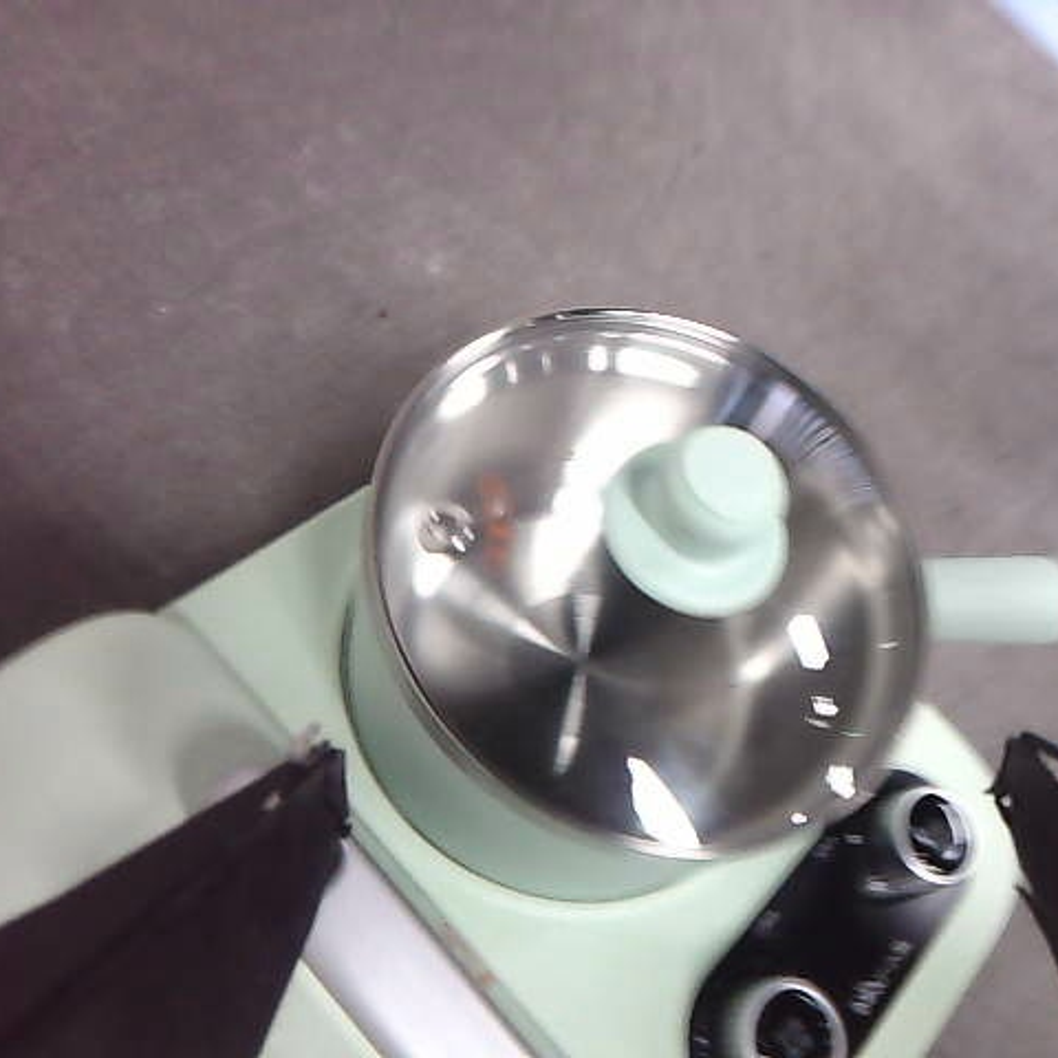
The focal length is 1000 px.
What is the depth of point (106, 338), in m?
0.40
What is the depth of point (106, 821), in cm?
24.6
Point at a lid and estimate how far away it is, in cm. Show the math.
Location: (651, 618)
Opposite edges: (558, 314), (736, 847)
Size in pixels = sqrt((736 - 558)^2 + (847 - 314)^2) = 562 px
Physical size ≈ 15.3 cm
Distance = focal length * physical size / size in pixels = 1000 * 15.3 / 562 = 27.2 cm
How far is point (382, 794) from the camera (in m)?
0.30
